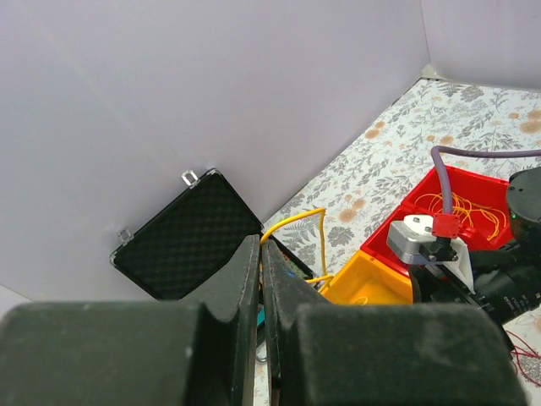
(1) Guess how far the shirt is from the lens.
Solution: I'd need a view that shows the shirt, and this one doesn't.
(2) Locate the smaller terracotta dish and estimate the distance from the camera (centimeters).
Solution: I don't see any smaller terracotta dish in this image.
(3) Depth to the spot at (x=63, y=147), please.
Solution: The camera is separated from the spot at (x=63, y=147) by 59 cm.
